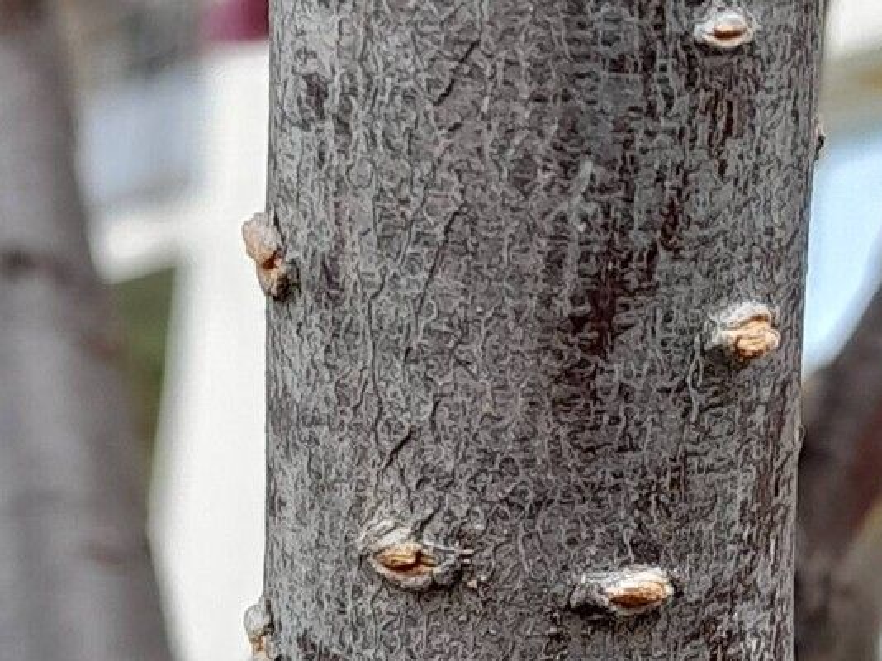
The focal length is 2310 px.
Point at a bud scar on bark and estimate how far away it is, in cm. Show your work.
Pixel: (623, 590)
Edge pixels: (570, 599), (673, 585)
Apparent size = √((673 - 570)² + (599 - 585)²) = 104 px
Actual size ≈ 1.0 cm
Distance from the camera = focal length × actual size / apparent size = 2310 × 1.0 / 104 = 22.2 cm
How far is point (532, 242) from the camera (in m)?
0.226
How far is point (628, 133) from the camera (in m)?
0.224
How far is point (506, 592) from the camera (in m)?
0.237
